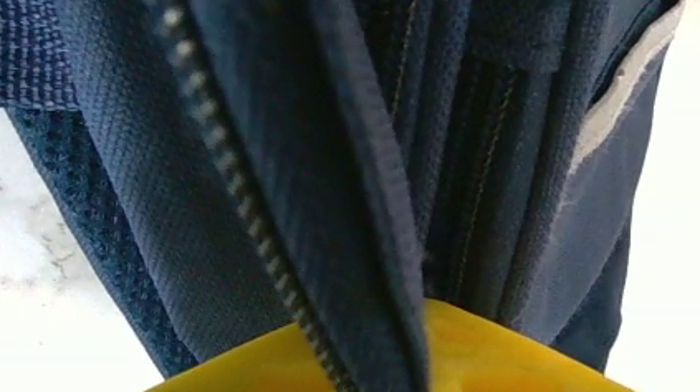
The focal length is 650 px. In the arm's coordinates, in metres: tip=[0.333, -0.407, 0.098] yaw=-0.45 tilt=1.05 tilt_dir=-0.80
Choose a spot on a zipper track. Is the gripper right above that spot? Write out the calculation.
Zipper track: pixel (218, 138)
Going straight down, the gripper lands at: (275, 264)
Offset right in the image ≈ -0.016 m
Offset up in the image ≈ 0.054 m
Image right, in the arm's axes = (cos(yaw), sin(yaw)) = (cos(-0.45), sin(-0.45)) = (0.900, -0.435)
Image up, in the arm's axes = (-sin(yaw), cos(yaw)) = (0.435, 0.900)
Move = offset right * image right + offset up * image up = -0.016 * (0.900, -0.435) + 0.054 * (0.435, 0.900) = (0.009, 0.056) m
New position = tip + move = (0.333, -0.407) + (0.009, 0.056) = (0.342, -0.351) m
Distance to move = sqrt(0.009^2 + 0.056^2) = 0.057 m
Lined up (within 0.02 m)? 0.057 >= 0.02, so no
